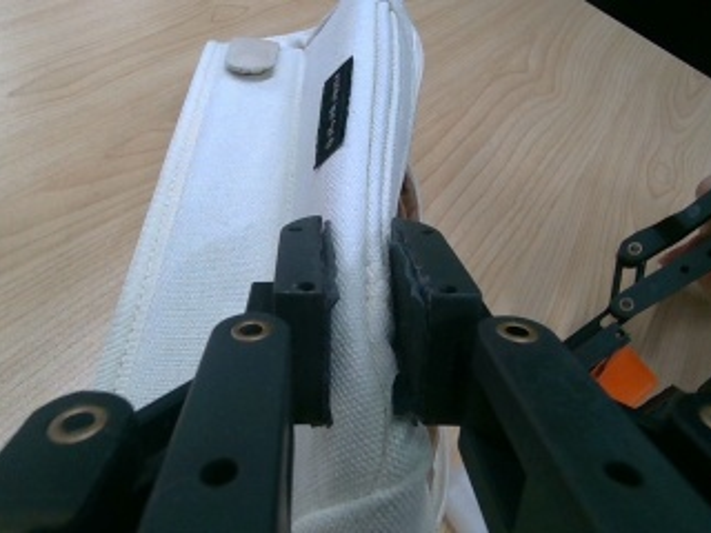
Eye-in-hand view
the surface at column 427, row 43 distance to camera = 35 centimetres
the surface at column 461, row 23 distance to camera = 38 centimetres
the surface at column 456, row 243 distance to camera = 25 centimetres
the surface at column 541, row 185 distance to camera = 29 centimetres
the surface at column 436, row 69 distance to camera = 33 centimetres
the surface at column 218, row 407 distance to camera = 6 centimetres
